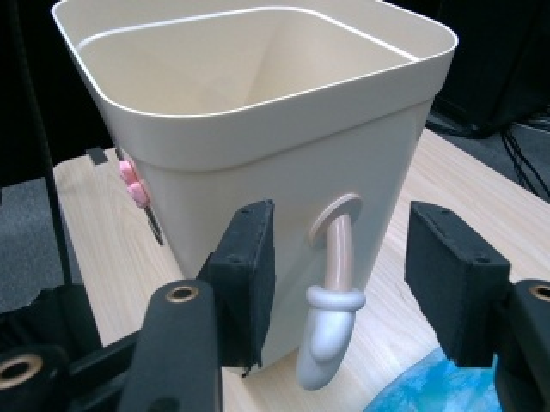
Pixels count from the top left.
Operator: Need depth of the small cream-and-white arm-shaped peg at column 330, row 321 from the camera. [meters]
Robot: Roughly 0.168 m.
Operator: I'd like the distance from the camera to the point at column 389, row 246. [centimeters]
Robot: Roughly 46.7 cm.
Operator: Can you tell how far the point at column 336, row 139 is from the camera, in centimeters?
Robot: Roughly 15.6 cm.
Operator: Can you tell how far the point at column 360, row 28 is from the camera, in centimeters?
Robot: Roughly 23.7 cm.
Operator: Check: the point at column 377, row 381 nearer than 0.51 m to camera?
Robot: Yes.
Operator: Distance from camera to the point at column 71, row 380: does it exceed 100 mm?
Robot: No.
